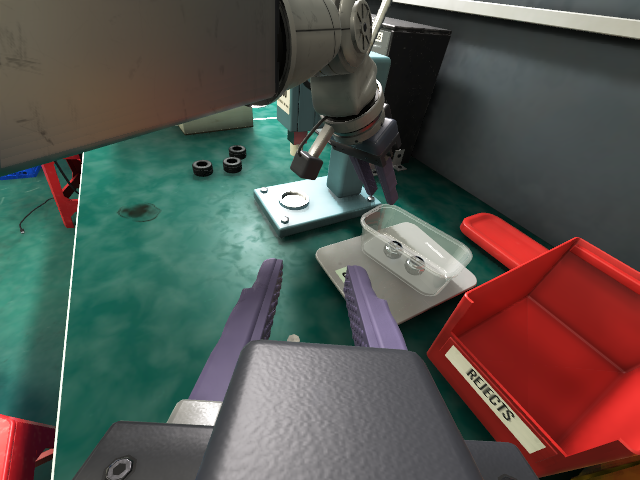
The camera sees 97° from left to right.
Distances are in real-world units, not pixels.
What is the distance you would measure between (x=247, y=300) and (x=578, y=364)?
0.47m

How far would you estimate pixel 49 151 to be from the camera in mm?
97

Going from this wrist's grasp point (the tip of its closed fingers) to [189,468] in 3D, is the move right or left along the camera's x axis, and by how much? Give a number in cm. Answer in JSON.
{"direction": "left", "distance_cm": 1.8}

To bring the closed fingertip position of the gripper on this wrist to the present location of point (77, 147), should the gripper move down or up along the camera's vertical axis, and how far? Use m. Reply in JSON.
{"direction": "up", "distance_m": 0.054}

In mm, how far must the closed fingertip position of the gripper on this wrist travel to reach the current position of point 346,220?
403

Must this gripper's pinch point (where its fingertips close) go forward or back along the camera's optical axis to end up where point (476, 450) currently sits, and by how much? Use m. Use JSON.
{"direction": "back", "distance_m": 0.112}

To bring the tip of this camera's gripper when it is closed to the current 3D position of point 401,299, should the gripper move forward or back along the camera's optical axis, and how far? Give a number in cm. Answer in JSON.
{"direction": "forward", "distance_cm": 23.8}

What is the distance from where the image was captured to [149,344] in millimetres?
339

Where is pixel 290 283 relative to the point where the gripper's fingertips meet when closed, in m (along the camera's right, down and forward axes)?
(-0.041, 0.045, 0.262)

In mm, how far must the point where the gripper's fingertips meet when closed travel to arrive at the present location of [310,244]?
332

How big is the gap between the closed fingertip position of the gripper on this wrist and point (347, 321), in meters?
0.24

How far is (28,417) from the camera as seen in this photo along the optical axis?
2.894ft

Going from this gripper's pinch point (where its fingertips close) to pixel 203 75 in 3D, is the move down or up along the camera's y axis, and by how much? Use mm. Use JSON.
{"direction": "up", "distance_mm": 98}

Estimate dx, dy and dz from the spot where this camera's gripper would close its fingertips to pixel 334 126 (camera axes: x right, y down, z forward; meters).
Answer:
(0.019, -0.139, 0.126)

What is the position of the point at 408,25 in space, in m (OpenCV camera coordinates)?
(0.178, -0.432, 0.569)

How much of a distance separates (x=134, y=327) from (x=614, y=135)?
75.3 centimetres

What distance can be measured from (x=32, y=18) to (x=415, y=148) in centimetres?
82.0

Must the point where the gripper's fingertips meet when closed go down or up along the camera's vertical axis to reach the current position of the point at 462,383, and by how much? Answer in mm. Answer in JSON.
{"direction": "down", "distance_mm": 141}

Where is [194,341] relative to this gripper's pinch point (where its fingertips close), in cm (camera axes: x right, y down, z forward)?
(-15.0, 10.4, 18.0)

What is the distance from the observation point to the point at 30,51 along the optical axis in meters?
0.08
